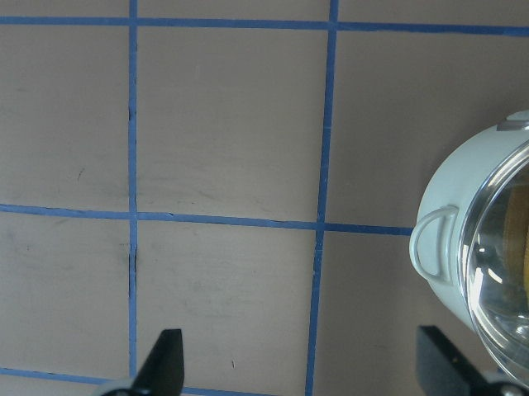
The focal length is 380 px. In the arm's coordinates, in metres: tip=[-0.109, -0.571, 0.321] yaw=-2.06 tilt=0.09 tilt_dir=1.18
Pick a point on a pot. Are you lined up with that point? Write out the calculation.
Pot: at (442, 239)
Where the gripper would land: (299, 216)
Error right in the picture ≈ 0.132 m
Error up in the picture ≈ -0.003 m
Picture right, in the arm's axes = (cos(yaw), sin(yaw)) = (cos(-2.06), sin(-2.06)) = (-0.470, -0.883)
Picture up, in the arm's axes = (-sin(yaw), cos(yaw)) = (0.883, -0.470)
Move = error right × picture right + error up × picture up = 0.132 × (-0.470, -0.883) + (-0.003) × (0.883, -0.470) = (-0.065, -0.115) m
New position = tip + move = (-0.109, -0.571) + (-0.065, -0.115) = (-0.174, -0.686) m
Length of the move = √((-0.065)² + (-0.115)²) = 0.132 m
Lined up (within 0.02 m)? 0.132 ≥ 0.02, so no
